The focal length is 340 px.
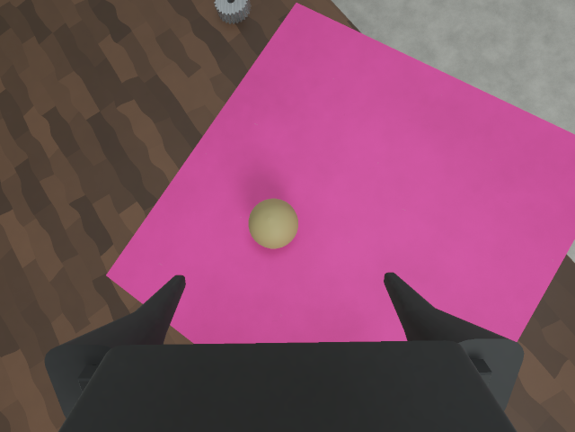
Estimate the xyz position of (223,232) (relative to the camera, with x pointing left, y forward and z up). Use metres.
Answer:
(0.060, 0.320, -0.015)

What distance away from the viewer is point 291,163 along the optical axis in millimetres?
325

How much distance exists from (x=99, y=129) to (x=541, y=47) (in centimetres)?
125.4

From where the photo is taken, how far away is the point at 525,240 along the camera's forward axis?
0.286 m

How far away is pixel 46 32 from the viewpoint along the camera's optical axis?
0.391m

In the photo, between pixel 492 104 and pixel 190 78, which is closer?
pixel 492 104

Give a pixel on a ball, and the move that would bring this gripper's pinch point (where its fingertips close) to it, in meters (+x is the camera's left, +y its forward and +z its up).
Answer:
(273, 223), offset (0.010, 0.107, 0.024)

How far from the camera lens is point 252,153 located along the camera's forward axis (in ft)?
1.087

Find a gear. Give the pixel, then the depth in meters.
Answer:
(233, 10), 0.350 meters

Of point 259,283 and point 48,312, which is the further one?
point 48,312

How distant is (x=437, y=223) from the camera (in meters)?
0.298

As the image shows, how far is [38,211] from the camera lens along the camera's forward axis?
0.350m

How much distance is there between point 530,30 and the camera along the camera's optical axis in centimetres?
105.4

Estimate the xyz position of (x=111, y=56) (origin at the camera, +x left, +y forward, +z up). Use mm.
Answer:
(191, 374, 174)

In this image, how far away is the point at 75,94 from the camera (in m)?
0.371

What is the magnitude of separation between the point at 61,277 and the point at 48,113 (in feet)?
0.584

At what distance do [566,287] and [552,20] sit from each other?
1172 millimetres

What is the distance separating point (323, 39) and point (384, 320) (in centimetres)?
27.5
